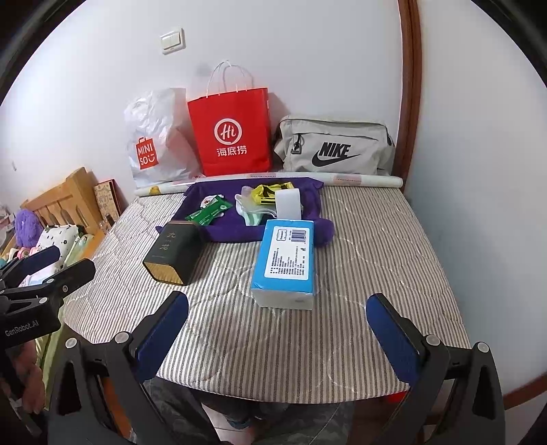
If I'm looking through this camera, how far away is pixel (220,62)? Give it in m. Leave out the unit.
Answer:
0.498
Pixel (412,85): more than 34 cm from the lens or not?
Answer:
Yes
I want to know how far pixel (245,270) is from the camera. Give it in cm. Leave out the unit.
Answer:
38.9
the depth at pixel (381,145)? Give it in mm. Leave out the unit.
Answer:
546
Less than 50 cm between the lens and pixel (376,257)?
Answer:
Yes
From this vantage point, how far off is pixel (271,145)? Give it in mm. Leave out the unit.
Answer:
644
